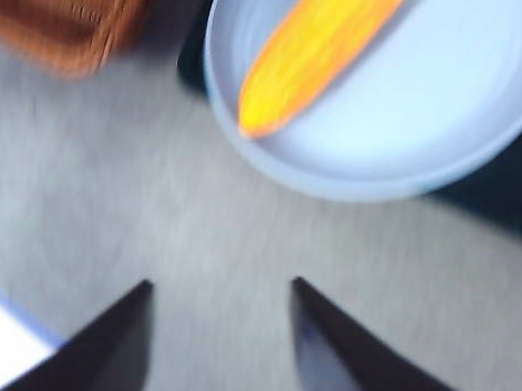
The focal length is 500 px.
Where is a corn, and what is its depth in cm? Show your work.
Location: (328, 24)
Endpoints: (294, 8), (356, 58)
Size in the image = √((356 - 294)² + (58 - 8)²) = 80 px
Physical size ≈ 4.6 cm
Distance from the camera = focal length × physical size / size in the image = 500 × 4.6 / 80 = 28.8 cm
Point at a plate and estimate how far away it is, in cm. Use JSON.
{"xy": [479, 74], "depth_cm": 28.0}
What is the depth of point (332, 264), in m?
0.305
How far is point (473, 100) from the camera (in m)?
0.279
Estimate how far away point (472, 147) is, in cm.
26.3
